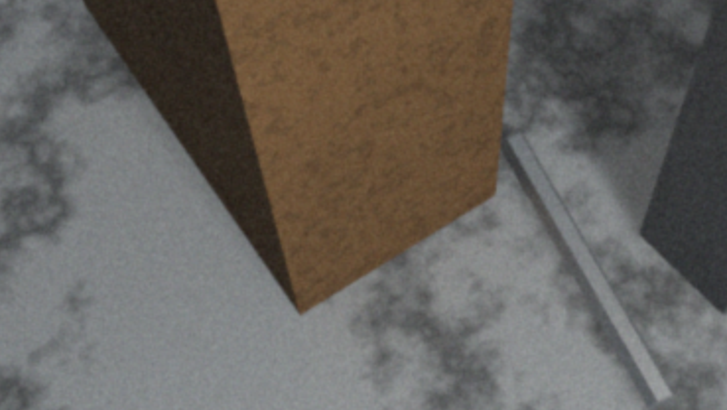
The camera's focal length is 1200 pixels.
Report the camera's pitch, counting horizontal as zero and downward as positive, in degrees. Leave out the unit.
61
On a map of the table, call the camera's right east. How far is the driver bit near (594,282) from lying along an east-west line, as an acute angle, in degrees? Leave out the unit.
66
